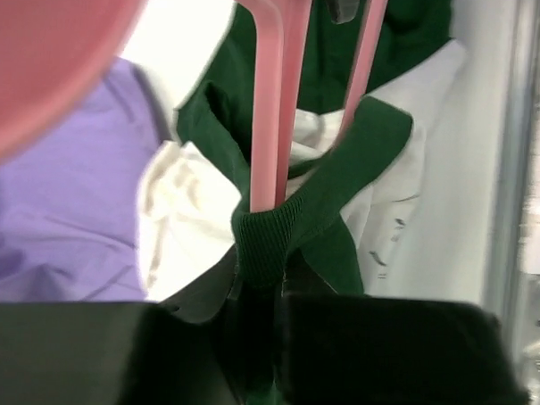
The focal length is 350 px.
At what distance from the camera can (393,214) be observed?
27.3cm

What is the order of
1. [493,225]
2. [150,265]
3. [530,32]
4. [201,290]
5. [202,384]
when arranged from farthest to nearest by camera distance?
[150,265] → [493,225] → [530,32] → [201,290] → [202,384]

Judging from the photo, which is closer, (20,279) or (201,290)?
(201,290)

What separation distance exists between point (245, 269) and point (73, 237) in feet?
1.129

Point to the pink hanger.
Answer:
(274, 103)

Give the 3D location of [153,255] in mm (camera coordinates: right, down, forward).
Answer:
(-102, 46, 301)

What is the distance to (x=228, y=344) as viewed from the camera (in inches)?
2.93

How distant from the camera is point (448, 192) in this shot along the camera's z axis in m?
0.263

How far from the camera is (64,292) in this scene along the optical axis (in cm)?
38.9

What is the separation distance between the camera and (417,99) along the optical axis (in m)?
0.229

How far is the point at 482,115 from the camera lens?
0.805 ft

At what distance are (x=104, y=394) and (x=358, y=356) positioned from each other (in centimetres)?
2.2

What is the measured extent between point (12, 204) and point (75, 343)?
17.79 inches

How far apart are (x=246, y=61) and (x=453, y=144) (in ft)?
0.551

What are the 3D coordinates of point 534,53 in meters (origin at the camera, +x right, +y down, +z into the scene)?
(0.180, -0.101, 0.228)

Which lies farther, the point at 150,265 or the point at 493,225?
the point at 150,265

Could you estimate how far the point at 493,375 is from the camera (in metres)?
0.028

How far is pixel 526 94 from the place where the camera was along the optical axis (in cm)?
23.4
